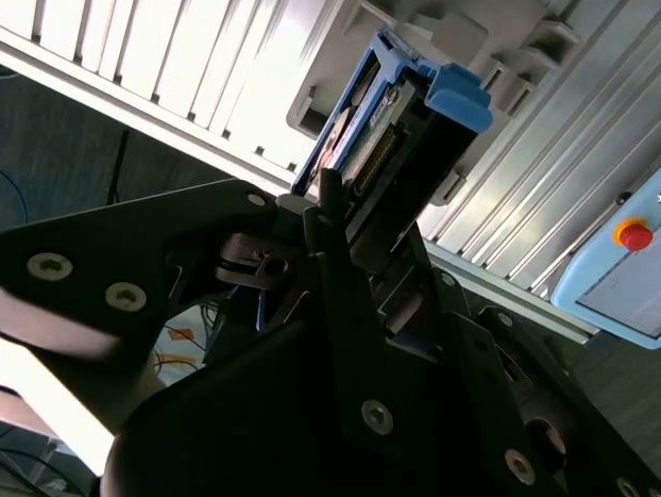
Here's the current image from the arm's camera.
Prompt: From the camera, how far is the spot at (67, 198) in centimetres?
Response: 141.9

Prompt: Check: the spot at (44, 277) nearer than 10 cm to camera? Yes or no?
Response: Yes.

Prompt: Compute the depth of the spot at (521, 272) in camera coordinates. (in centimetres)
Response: 54.7

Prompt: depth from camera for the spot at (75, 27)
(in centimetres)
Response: 40.1

